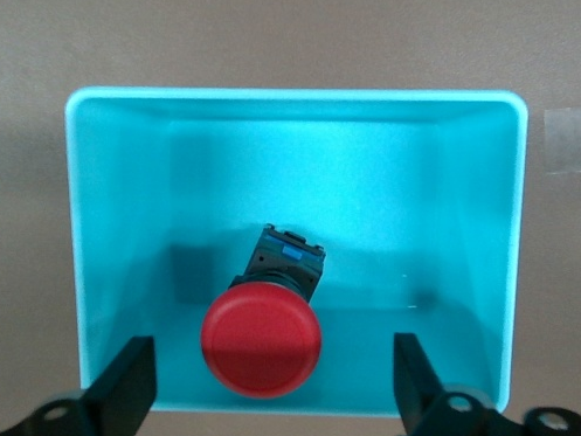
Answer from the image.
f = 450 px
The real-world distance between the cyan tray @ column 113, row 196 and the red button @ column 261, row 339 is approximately 7.4 centimetres.
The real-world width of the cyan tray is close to 14.1 centimetres.
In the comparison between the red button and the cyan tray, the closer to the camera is the red button.
